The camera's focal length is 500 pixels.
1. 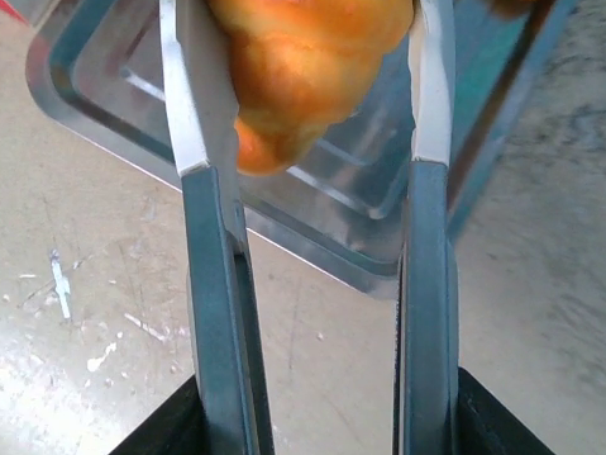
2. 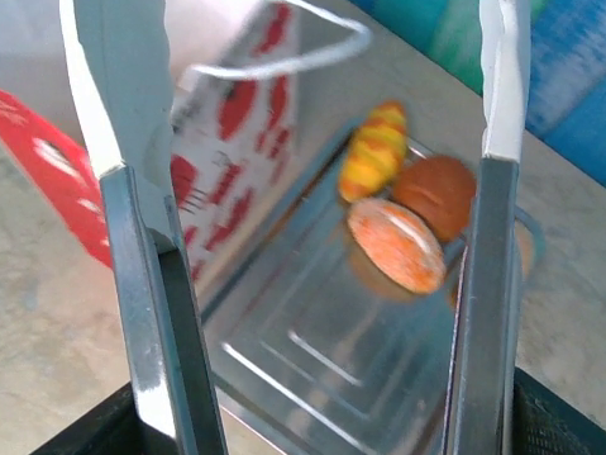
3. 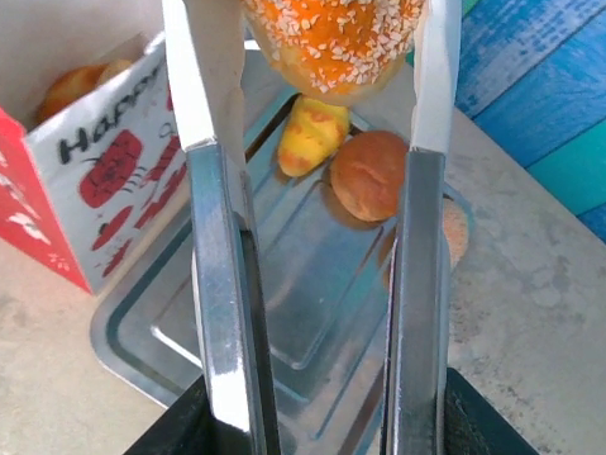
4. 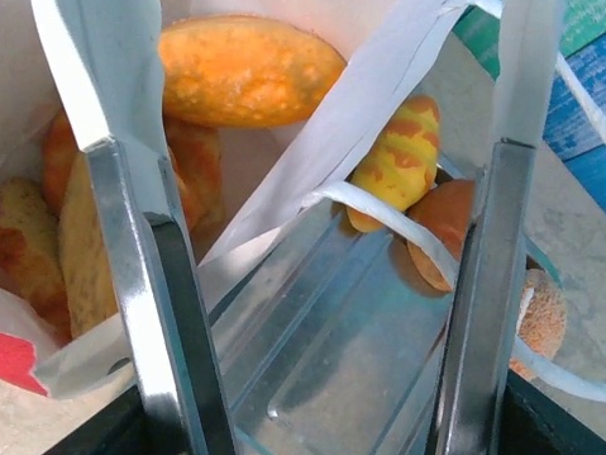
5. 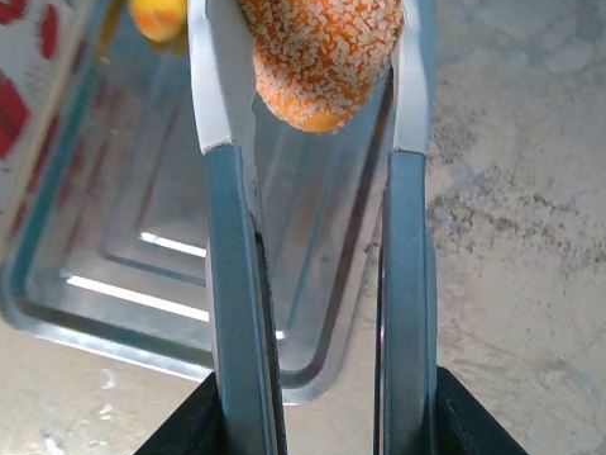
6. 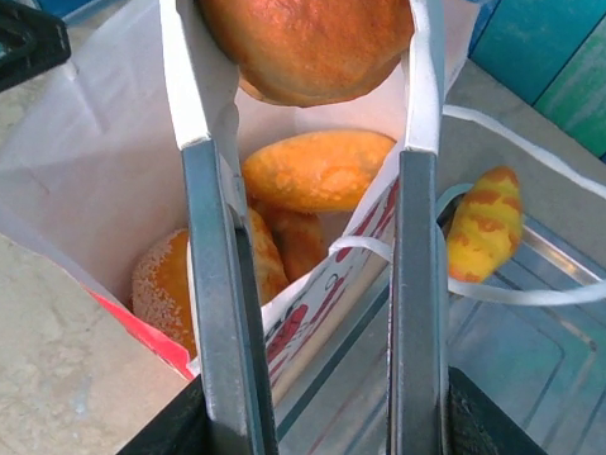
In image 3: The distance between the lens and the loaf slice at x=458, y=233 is 0.489 metres.
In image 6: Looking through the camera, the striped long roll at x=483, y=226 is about 0.431 metres away.
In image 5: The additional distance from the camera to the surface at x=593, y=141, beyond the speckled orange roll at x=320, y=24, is 0.265 metres.
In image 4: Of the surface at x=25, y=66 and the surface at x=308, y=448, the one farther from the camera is the surface at x=308, y=448.
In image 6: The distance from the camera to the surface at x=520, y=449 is 0.065 metres.
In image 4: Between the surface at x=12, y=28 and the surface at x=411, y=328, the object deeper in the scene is the surface at x=411, y=328.
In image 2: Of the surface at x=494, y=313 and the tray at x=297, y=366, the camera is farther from the tray at x=297, y=366.
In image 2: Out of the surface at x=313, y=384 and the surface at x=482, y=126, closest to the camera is the surface at x=313, y=384.
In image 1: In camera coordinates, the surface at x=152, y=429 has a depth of 0.074 metres.
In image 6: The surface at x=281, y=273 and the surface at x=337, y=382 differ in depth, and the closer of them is the surface at x=281, y=273.
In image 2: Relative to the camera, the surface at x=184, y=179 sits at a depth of 0.322 metres.
